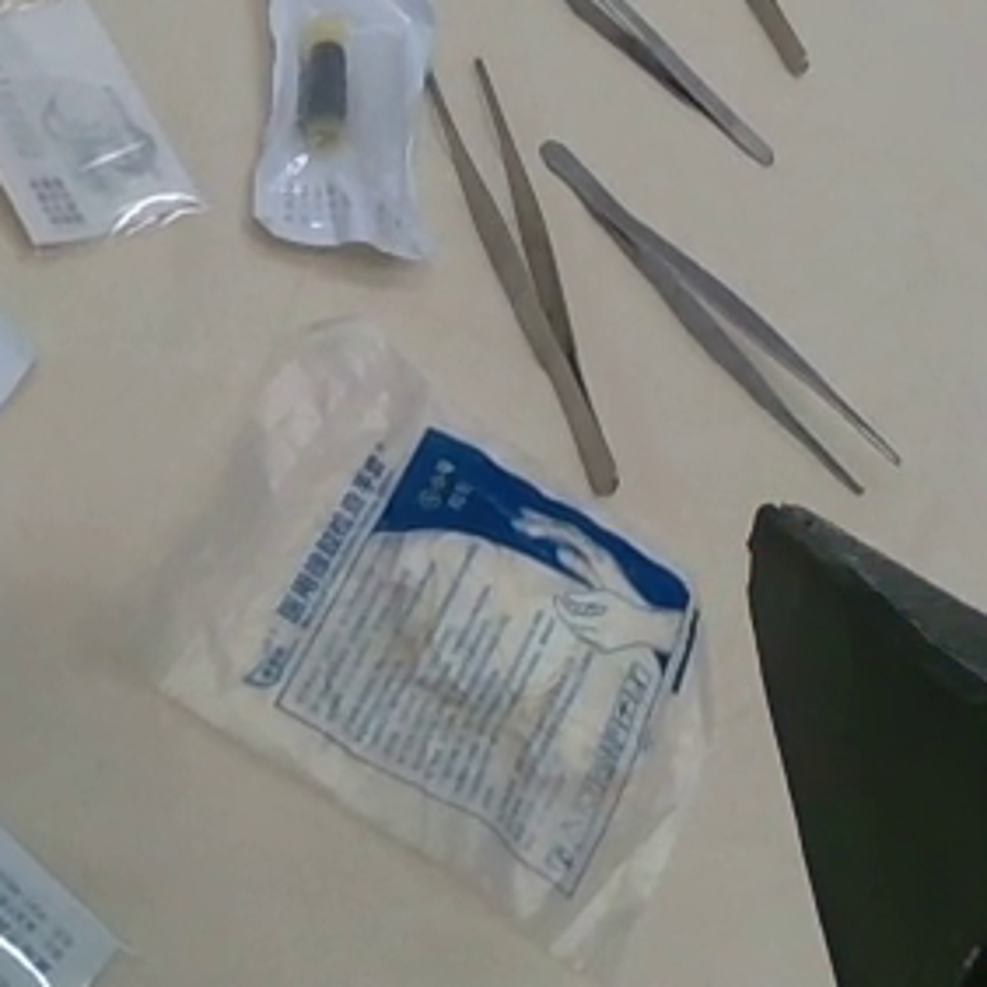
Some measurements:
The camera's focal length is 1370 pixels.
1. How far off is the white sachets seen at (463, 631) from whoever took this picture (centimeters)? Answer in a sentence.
From where the picture was taken, the white sachets seen at (463, 631) is about 30.1 cm away.
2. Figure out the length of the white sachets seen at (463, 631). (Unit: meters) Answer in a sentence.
Based on the photo, the length of the white sachets seen at (463, 631) is estimated at 0.124 m.
